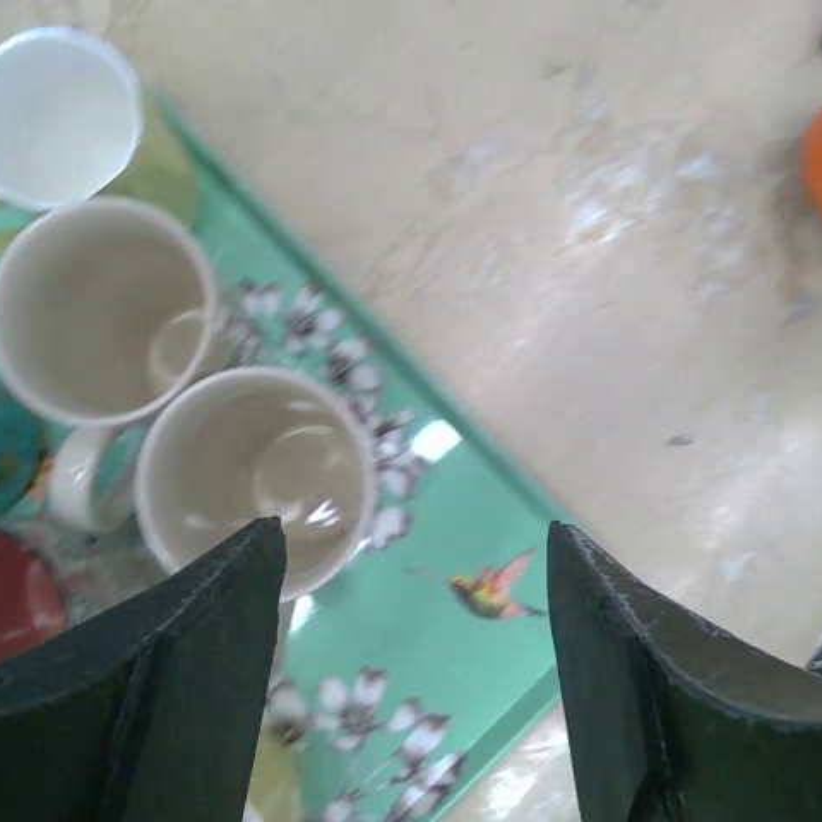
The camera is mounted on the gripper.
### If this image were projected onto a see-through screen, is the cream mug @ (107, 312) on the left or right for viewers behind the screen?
right

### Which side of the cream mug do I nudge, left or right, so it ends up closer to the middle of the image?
left

